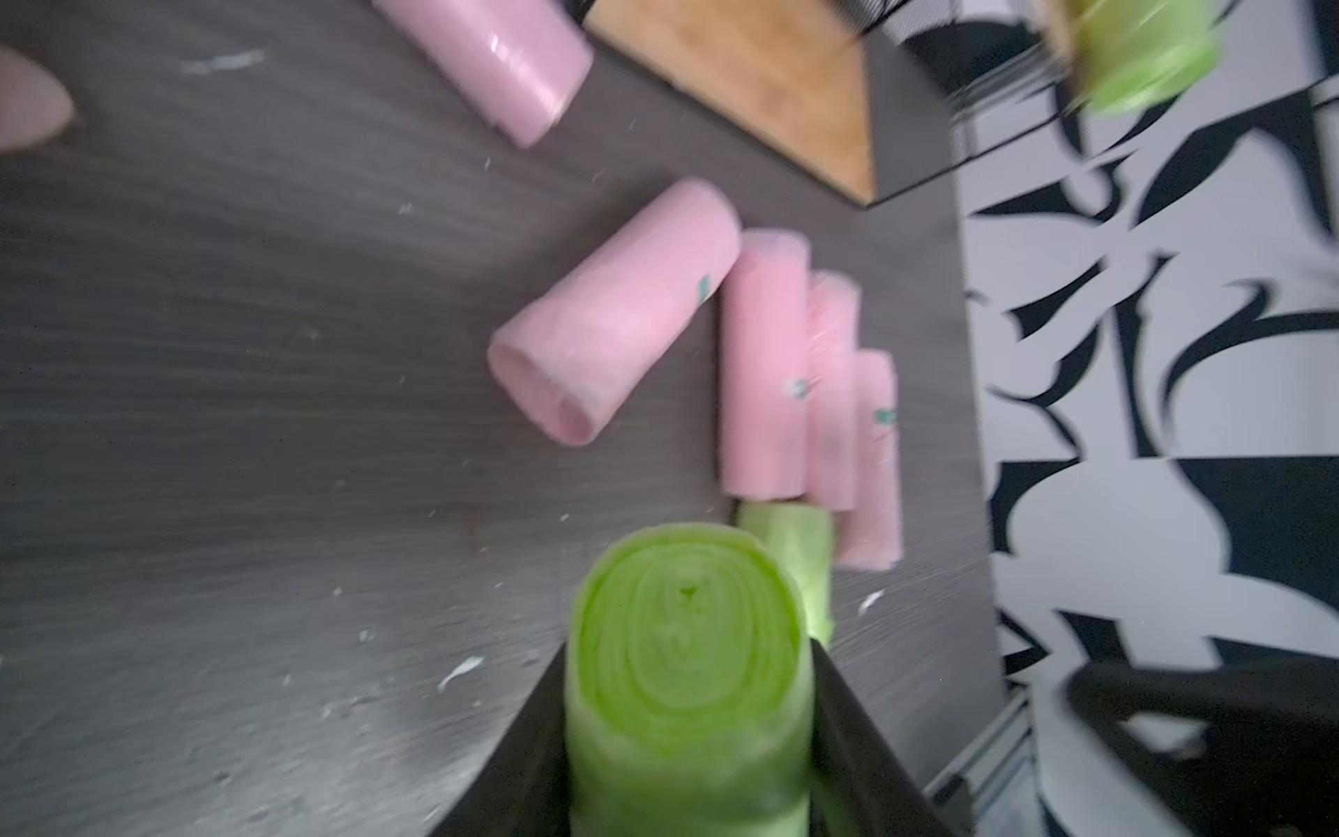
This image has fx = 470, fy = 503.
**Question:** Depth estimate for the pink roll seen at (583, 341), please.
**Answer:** approx. 178 millimeters

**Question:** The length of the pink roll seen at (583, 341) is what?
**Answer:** approx. 138 millimeters

